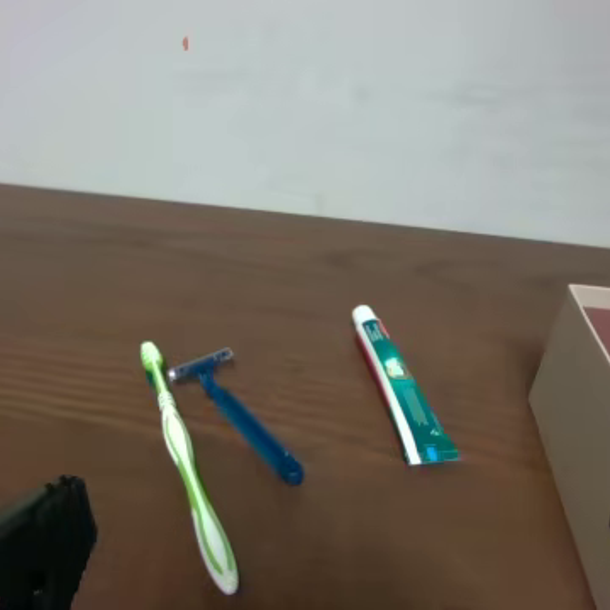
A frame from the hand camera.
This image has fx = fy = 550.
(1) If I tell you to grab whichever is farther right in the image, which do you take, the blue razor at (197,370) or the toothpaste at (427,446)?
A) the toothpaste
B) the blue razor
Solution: A
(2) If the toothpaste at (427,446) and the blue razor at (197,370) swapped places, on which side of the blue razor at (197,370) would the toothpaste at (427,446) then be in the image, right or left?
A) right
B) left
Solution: B
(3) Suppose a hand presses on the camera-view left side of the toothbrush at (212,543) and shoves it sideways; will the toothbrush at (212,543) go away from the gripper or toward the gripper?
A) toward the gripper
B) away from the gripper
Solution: A
